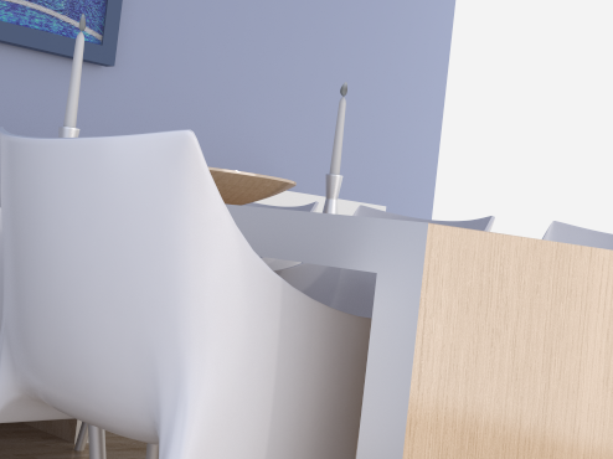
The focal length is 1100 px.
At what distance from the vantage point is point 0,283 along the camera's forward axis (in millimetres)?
1727

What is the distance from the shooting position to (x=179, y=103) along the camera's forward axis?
4.02 metres

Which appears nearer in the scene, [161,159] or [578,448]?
[161,159]

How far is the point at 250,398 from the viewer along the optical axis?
134cm

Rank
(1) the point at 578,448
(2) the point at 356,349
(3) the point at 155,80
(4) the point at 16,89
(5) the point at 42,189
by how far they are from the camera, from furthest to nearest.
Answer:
1. (3) the point at 155,80
2. (4) the point at 16,89
3. (1) the point at 578,448
4. (2) the point at 356,349
5. (5) the point at 42,189

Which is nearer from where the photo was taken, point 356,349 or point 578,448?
point 356,349

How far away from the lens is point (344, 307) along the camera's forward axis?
117 inches

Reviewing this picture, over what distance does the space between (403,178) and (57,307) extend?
3.70 meters

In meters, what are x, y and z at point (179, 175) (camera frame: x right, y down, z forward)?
(-0.15, -0.06, 1.26)

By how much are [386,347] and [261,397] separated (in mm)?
164

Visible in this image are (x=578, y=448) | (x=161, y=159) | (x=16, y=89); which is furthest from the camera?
(x=16, y=89)

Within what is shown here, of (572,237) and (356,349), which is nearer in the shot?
(356,349)

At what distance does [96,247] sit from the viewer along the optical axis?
1.32m

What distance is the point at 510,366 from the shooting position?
1.46 m

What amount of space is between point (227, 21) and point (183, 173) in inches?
117

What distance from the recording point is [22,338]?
1.47 metres

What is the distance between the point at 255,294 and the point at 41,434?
2.17 metres

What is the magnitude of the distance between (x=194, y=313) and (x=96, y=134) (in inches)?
102

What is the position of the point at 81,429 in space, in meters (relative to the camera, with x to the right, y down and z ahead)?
(-0.65, 0.58, 3.16)

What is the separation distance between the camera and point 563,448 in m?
1.56

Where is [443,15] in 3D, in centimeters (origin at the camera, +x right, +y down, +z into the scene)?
(63, -98, 510)

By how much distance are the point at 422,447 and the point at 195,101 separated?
2883 millimetres

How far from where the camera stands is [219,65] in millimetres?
4139
